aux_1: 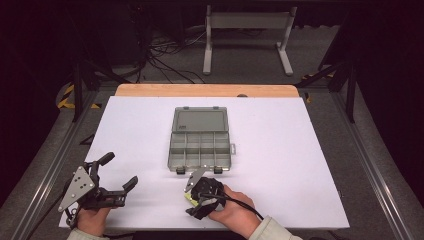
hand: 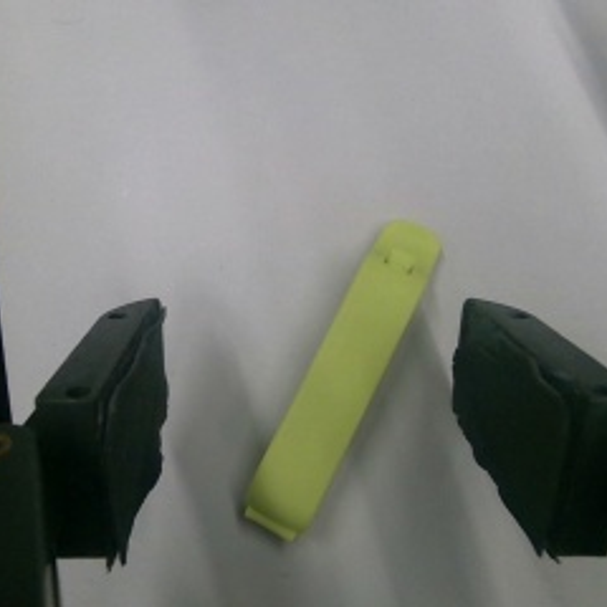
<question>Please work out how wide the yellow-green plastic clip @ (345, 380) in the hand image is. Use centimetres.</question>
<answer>approximately 1.3cm</answer>
